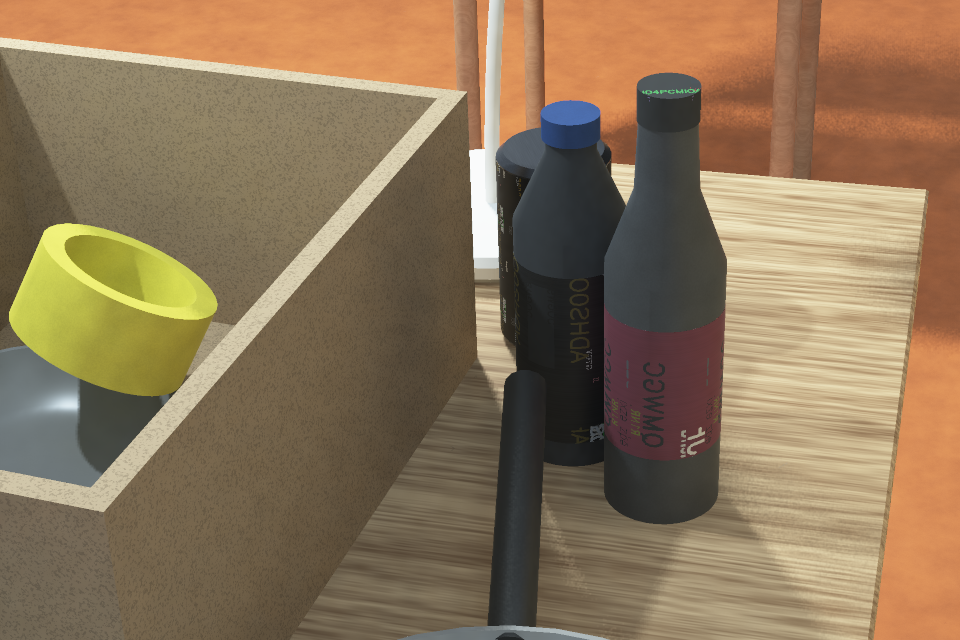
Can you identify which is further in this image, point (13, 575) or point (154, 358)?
point (154, 358)

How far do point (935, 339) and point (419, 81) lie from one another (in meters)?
1.046

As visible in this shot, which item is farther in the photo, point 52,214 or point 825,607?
point 52,214

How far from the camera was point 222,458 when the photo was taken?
807mm

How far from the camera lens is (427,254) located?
1014 millimetres

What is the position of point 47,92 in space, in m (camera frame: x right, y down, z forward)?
(-0.254, -0.134, 1.118)

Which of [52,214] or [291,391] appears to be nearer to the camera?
[291,391]

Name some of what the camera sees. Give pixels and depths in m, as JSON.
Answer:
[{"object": "bottle", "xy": [664, 321], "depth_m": 0.915}]

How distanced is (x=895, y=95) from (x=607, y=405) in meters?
2.069

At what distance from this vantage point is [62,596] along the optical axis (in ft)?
2.447

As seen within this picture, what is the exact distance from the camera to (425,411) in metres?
1.048

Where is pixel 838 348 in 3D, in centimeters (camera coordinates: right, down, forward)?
(21.0, 1.7, 111.8)

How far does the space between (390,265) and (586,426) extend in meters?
0.140

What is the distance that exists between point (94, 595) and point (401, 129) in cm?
38.9

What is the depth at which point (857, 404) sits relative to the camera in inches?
41.99

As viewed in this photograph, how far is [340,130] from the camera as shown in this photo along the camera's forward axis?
106.1 centimetres

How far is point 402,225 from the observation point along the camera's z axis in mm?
971

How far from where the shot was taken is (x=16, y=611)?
76.0 cm
